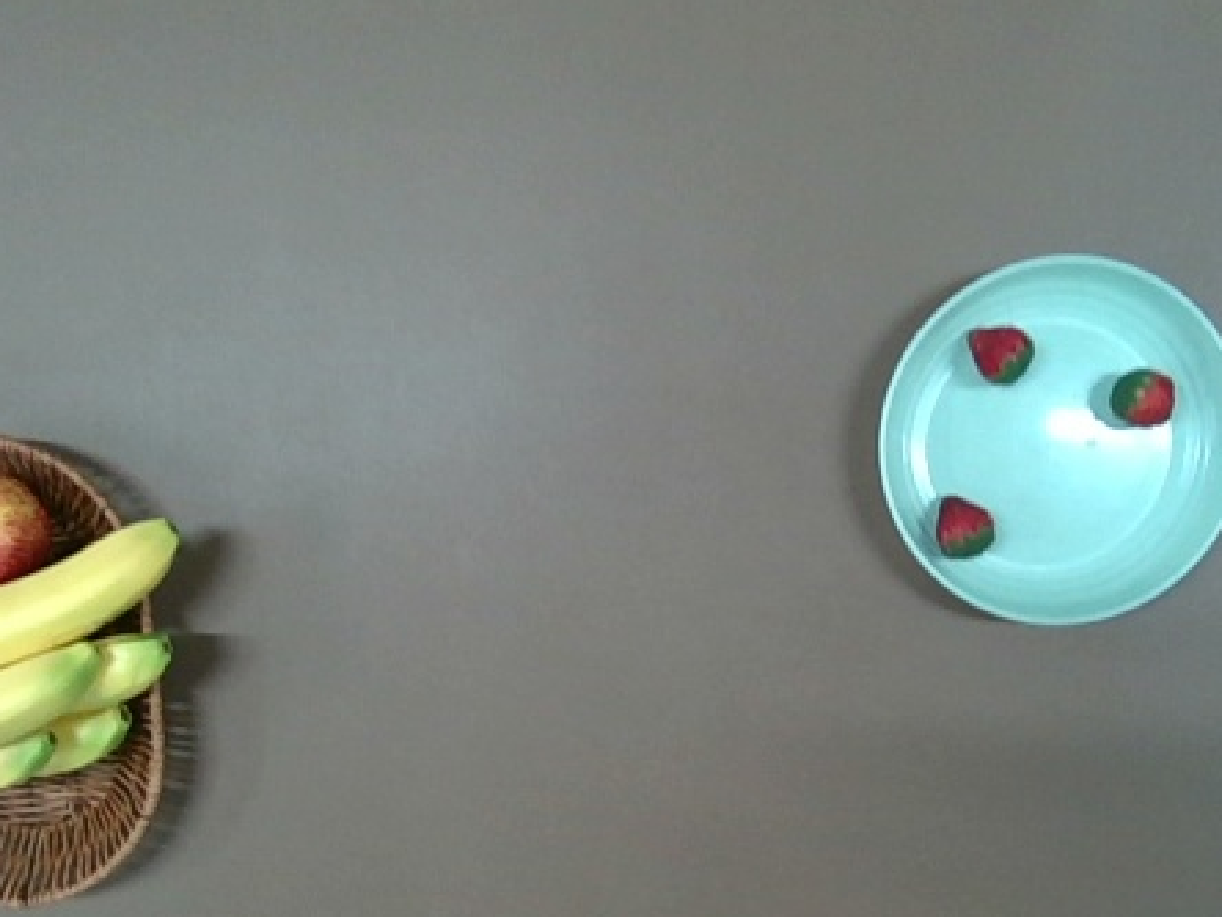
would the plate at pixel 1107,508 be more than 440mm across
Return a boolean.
False
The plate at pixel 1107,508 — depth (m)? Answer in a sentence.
The distance between the lens and the plate at pixel 1107,508 is 0.599m.
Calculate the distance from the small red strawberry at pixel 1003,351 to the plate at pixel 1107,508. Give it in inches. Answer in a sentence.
In the real scene, the small red strawberry at pixel 1003,351 and the plate at pixel 1107,508 are separated by 4.4in, point to point.
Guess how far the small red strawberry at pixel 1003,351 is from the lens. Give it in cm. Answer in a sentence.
The small red strawberry at pixel 1003,351 sits 56.5cm from the camera.
